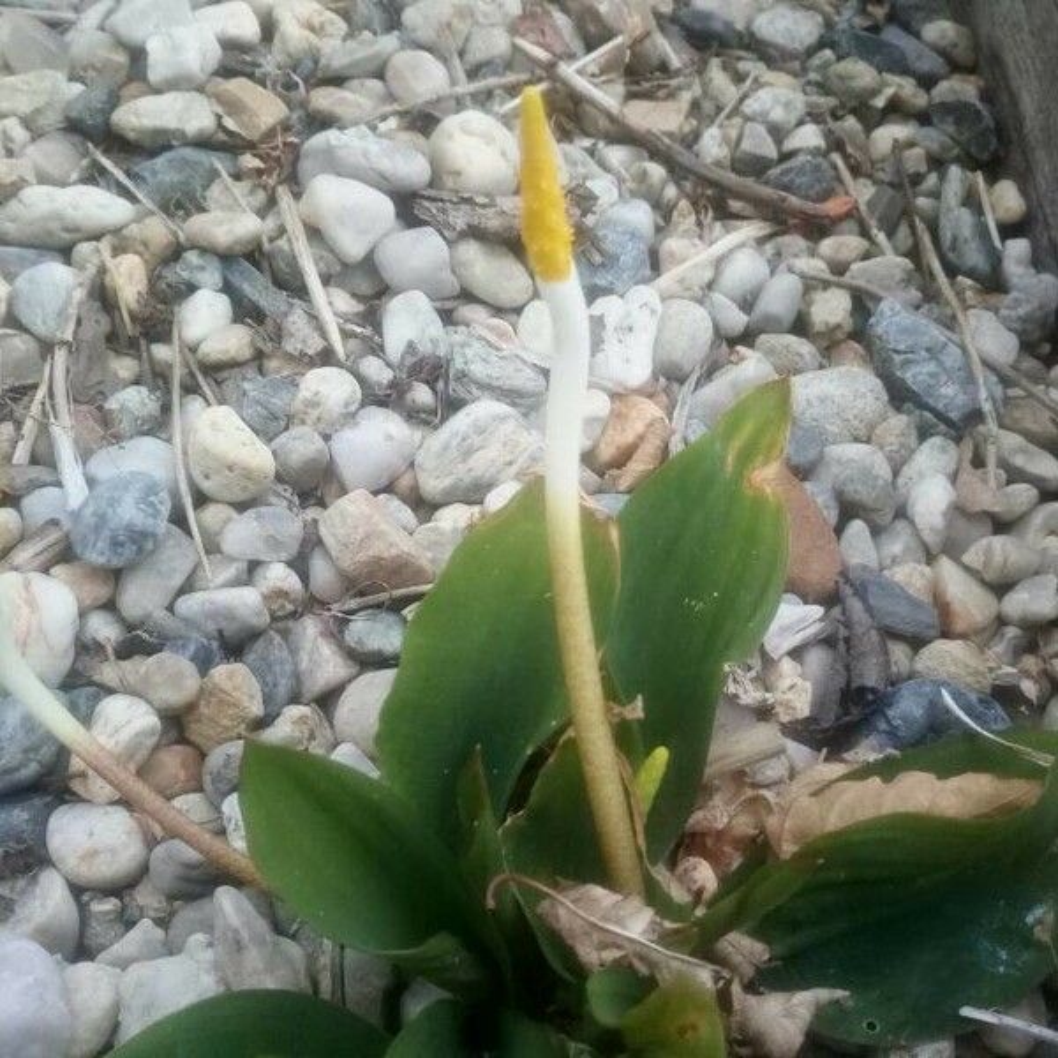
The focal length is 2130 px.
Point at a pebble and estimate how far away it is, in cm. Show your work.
Position in the image: (371, 543)
Edge pixels: (327, 508), (424, 582)
Apparent size = sqrt((424 - 327)**2 + (582 - 508)**2) = 122 px
Actual size ~ 3.7 cm
Distance = focal length * actual size / apparent size = 2130 * 3.7 / 122 = 64.6 cm
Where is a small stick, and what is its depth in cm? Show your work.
Position in the image: (676, 150)
Edge pixels: (514, 41), (827, 221)
Apparent size = sqrt((827 - 514)**2 + (221 - 41)**2) = 361 px
Actual size ~ 13.5 cm
Distance = focal length * actual size / apparent size = 2130 * 13.5 / 361 = 79.7 cm
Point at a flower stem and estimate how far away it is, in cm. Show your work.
Position in the image: (577, 586)
Edge pixels: (551, 284), (614, 887)
Apparent size = sqrt((614 - 551)**2 + (887 - 284)**2) = 606 px
Actual size ~ 13.9 cm
Distance = focal length * actual size / apparent size = 2130 * 13.9 / 606 = 48.9 cm
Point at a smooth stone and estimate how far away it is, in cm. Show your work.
Position in the image: (921, 365)
Edge pixels: (875, 311), (970, 422)
Apparent size = sqrt((970 - 875)**2 + (422 - 311)**2) = 146 px
Actual size ~ 5.0 cm
Distance = focal length * actual size / apparent size = 2130 * 5.0 / 146 = 72.9 cm
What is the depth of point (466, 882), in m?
0.53
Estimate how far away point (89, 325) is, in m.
0.70
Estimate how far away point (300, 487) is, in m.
0.67
